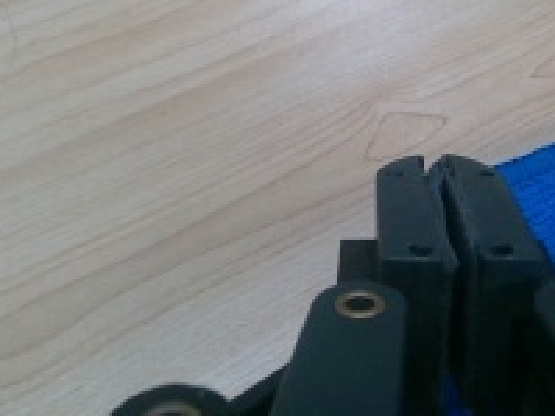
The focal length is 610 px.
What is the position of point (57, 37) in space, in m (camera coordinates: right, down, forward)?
(-0.073, -0.058, 0.215)

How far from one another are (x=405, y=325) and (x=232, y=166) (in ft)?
0.403

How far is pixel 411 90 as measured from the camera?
197mm

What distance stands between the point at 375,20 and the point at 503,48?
4.7cm

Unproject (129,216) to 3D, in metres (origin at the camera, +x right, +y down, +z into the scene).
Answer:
(-0.040, 0.002, 0.179)

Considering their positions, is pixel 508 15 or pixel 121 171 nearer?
pixel 121 171

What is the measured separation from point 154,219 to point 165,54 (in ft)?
0.206

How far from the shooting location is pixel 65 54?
0.211 m

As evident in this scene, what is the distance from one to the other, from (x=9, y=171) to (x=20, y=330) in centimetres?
4.9

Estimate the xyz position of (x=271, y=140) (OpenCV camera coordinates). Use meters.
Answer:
(-0.001, -0.021, 0.190)

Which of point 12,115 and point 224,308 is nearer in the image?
point 224,308

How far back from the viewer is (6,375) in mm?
159

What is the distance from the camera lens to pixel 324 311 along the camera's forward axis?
2.85 inches

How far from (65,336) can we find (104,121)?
0.067 meters

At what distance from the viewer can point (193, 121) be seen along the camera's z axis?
7.66 inches

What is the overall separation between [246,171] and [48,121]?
2.51 inches

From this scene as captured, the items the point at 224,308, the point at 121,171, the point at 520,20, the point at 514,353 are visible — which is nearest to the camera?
the point at 514,353

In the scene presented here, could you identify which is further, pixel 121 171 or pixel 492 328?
pixel 121 171

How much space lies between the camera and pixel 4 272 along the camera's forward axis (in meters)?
0.173

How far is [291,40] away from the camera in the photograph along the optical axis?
21.0 cm

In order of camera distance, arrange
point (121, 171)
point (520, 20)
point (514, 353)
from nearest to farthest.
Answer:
point (514, 353), point (121, 171), point (520, 20)

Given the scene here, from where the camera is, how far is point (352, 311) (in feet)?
0.239

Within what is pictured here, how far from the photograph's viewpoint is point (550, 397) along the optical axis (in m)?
0.069
